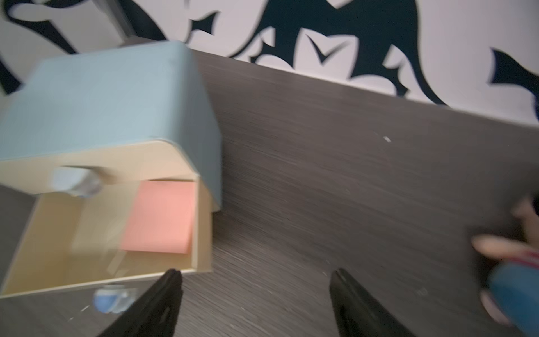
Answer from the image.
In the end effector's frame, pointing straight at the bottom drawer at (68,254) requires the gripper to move down.
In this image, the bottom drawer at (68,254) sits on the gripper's left.
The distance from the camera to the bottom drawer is 7.8 inches.
